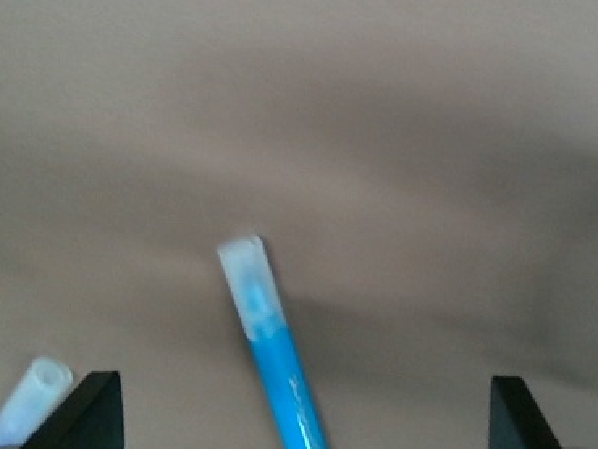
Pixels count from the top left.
Measured at the fingertips, my distance to the blue marker is 3.2 inches.
